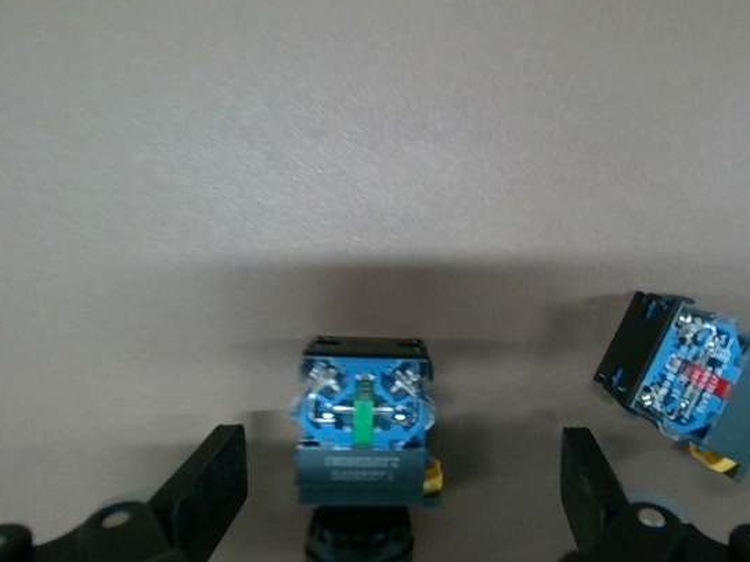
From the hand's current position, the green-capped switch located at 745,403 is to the right.
